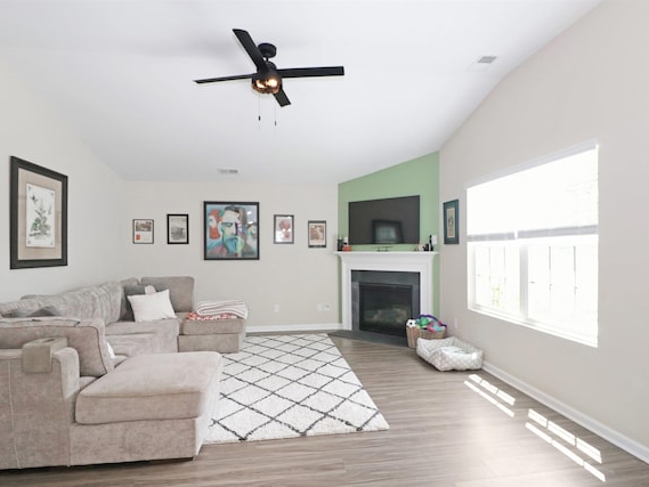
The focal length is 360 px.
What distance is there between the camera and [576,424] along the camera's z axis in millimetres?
2614

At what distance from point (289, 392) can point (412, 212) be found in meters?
3.06

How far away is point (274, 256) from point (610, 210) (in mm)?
4523

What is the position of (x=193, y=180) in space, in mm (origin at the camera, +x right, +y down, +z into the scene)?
(-2066, -993, 5805)

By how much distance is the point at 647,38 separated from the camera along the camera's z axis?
7.08ft

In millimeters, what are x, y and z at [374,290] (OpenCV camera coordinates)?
(780, 719, 5576)

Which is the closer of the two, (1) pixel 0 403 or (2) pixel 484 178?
(1) pixel 0 403

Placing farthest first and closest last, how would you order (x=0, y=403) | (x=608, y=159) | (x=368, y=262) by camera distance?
1. (x=368, y=262)
2. (x=608, y=159)
3. (x=0, y=403)

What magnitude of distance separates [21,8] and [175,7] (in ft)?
3.45

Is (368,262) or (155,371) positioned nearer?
(155,371)

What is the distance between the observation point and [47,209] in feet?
12.1

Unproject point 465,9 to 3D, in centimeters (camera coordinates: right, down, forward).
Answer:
(99, -164, 251)

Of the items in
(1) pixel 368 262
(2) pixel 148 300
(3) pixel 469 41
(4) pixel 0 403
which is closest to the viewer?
(4) pixel 0 403

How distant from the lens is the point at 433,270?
4994mm

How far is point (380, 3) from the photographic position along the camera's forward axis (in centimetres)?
247

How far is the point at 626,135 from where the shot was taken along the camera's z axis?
90.2 inches

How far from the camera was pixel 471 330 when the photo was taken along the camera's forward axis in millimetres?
4137

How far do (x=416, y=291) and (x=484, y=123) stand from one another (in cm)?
239

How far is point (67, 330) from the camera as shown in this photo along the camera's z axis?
2.25 meters

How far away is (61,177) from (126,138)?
86 cm

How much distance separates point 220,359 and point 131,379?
2.31 feet

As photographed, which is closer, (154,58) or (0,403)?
(0,403)

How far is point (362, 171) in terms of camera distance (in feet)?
18.4
